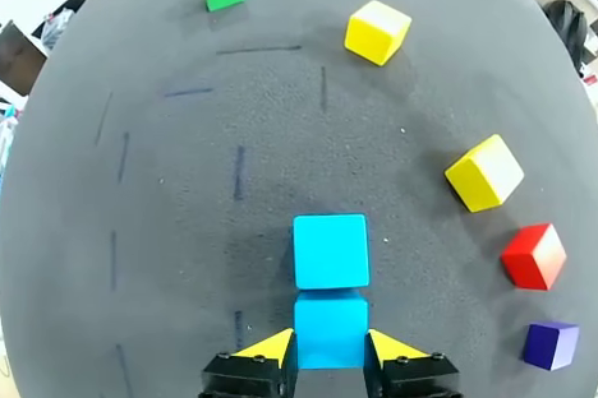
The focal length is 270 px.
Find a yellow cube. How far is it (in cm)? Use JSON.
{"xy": [487, 174], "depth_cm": 12.0}
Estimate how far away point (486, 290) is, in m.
0.146
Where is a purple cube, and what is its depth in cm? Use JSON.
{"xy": [541, 339], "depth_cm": 13.2}
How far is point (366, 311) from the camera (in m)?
0.104
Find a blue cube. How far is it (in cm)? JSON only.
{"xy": [327, 241], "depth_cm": 10.8}
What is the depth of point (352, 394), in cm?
13.1
